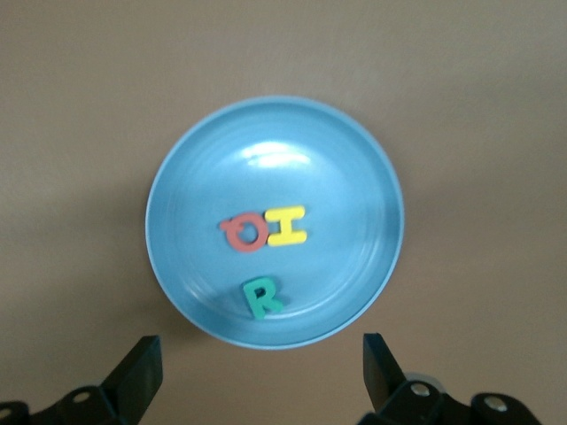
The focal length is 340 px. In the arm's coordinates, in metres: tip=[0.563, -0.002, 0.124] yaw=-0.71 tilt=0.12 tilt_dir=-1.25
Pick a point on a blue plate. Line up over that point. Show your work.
Blue plate: pixel (264, 155)
Where the gripper would land: (255, 260)
Offset right in the image ≈ 0.010 m
Offset up in the image ≈ 0.085 m
Image right, in the arm's axes = (cos(yaw), sin(yaw)) = (cos(-0.71), sin(-0.71)) = (0.758, -0.652)
Image up, in the arm's axes = (-sin(yaw), cos(yaw)) = (0.652, 0.758)
Move = offset right × image right + offset up × image up = 0.010 × (0.758, -0.652) + 0.085 × (0.652, 0.758) = (0.063, 0.058) m
New position = tip + move = (0.563, -0.002) + (0.063, 0.058) = (0.626, 0.056) m
Distance to move = √(0.063² + 0.058²) = 0.086 m
Already lined up (within 0.02 m)? 0.086 ≥ 0.02, so no
